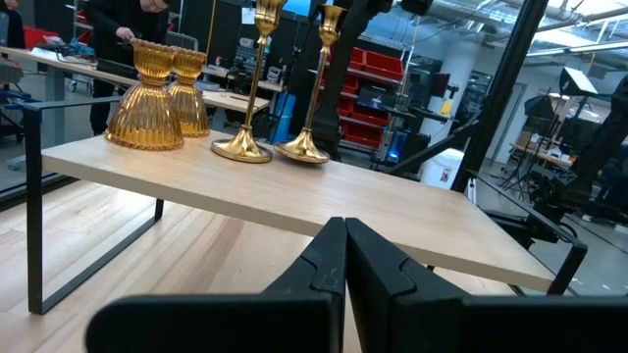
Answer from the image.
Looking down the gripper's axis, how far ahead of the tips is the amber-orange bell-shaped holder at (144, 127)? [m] 0.187 m
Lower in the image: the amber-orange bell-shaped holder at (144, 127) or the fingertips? the fingertips
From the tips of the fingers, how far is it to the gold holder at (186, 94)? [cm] 31.2 cm
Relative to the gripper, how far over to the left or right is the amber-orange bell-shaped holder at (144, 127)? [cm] 16.6 cm left
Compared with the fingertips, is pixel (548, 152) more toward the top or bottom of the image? top
